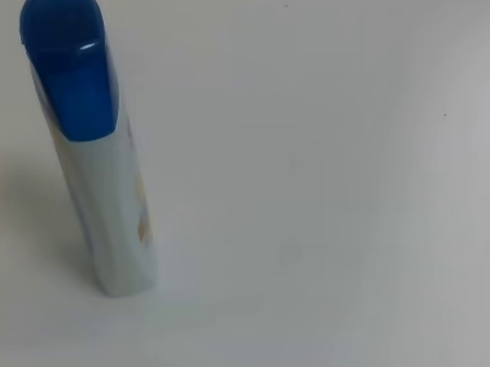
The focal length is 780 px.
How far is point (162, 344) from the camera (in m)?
0.408
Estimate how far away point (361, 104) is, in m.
0.513
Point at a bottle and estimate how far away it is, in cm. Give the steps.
Location: (90, 142)
Edges: (56, 149), (130, 130)
Size in the image = sqrt((130 - 56)^2 + (149 - 130)^2) = 76 px
Real size ≈ 3.2 cm
Depth = focal length * real size / size in the image = 780 * 3.2 / 76 = 32.8 cm
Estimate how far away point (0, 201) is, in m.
0.464
